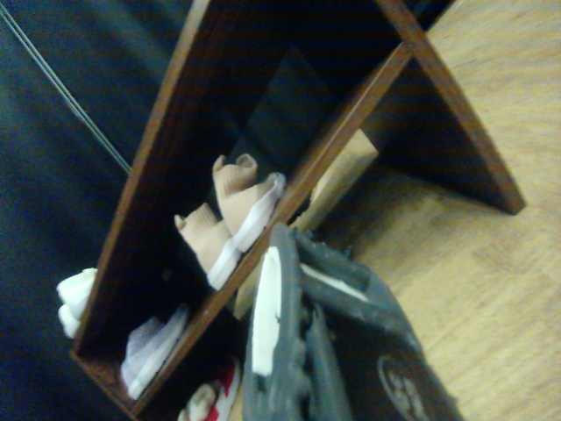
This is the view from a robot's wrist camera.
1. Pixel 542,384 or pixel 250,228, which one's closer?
Pixel 542,384.
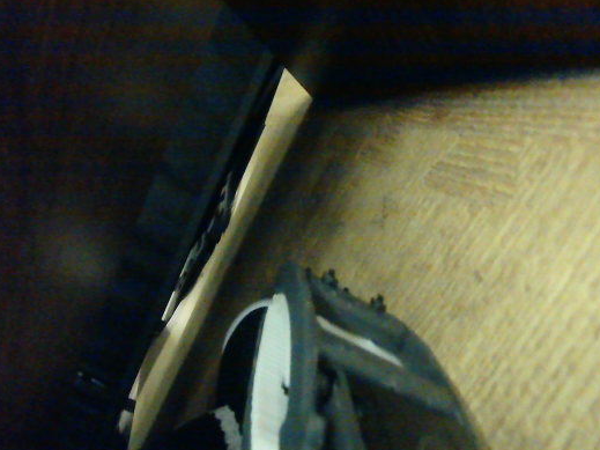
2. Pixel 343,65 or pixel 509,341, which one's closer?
Pixel 509,341.
